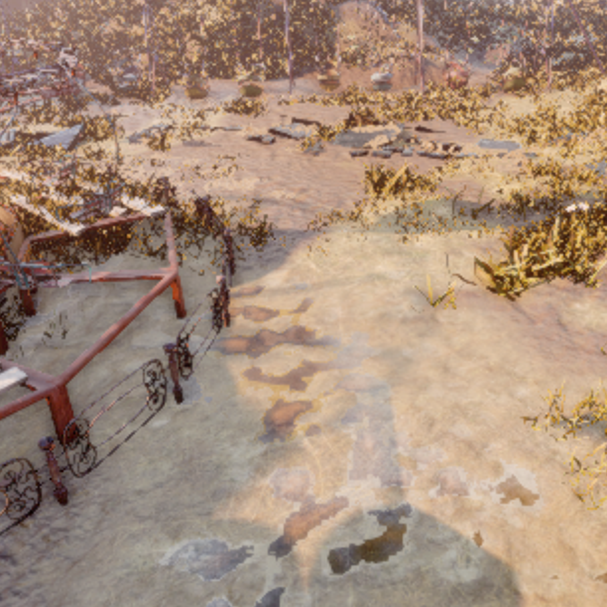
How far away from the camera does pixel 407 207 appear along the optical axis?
1515 centimetres

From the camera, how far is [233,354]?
34.4 ft

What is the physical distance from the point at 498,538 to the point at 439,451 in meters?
1.43

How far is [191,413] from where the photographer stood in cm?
929

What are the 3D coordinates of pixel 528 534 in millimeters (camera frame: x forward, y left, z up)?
(6810, -2459, -2479)

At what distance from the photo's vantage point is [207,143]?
2175 centimetres

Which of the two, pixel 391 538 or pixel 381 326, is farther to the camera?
pixel 381 326

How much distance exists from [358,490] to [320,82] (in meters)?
26.2

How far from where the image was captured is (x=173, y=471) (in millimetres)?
8343

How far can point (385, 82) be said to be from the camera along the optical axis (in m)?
29.9

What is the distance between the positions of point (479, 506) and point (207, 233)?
356 inches

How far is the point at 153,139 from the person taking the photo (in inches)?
843

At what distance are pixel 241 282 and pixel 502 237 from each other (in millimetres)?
5599

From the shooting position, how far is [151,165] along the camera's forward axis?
62.0 feet

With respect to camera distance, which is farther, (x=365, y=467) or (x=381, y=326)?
(x=381, y=326)

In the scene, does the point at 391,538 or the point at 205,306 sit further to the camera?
the point at 205,306

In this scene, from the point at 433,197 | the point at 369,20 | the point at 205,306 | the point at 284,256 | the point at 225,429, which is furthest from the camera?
the point at 369,20

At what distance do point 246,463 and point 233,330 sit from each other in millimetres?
3209

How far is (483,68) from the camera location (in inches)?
1385

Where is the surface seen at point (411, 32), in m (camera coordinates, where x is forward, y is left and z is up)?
(34.21, -6.15, 15.38)

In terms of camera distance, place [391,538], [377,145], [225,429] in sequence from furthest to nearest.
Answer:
1. [377,145]
2. [225,429]
3. [391,538]

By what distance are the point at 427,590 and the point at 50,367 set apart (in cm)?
692

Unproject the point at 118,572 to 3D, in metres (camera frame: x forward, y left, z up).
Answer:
(7.16, 1.82, -2.70)
